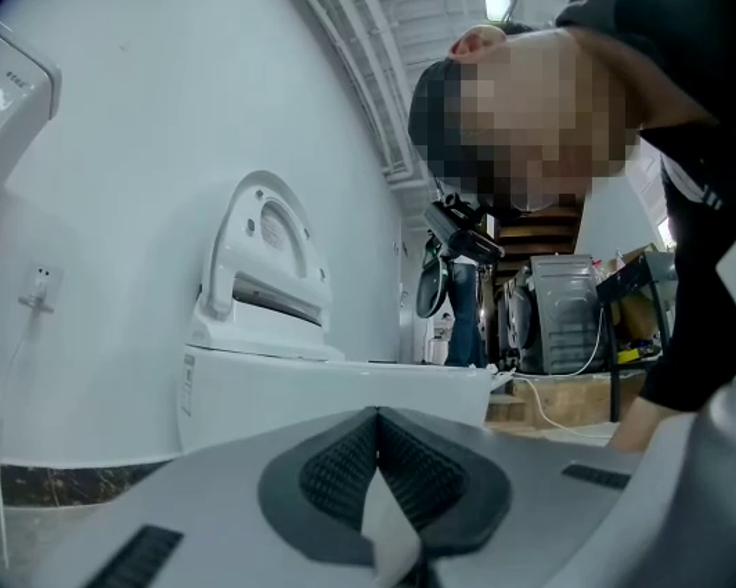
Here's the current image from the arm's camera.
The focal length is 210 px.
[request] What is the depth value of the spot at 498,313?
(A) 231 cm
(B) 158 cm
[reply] A
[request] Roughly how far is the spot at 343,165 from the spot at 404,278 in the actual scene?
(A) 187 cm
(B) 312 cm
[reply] A
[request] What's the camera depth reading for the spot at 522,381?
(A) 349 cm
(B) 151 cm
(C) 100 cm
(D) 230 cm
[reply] C
